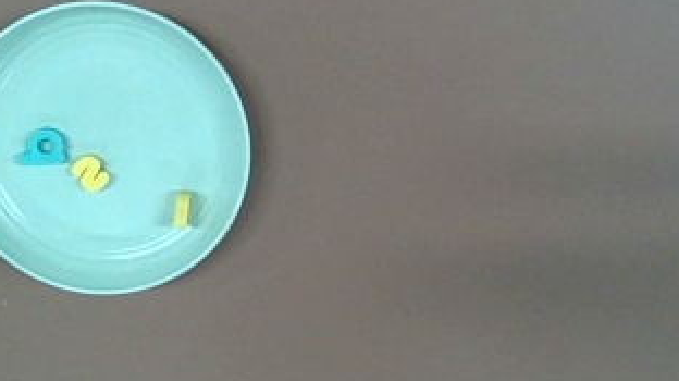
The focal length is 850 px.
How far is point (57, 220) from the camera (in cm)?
58.3
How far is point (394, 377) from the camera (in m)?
0.611
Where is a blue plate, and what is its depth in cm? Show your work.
Pixel: (109, 83)
Edge pixels: (99, 3), (99, 292)
Apparent size = 292 - 3 = 289 px
True size ≈ 19.7 cm
Distance = focal length * true size / apparent size = 850 * 19.7 / 289 = 57.9 cm
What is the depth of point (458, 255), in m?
0.592
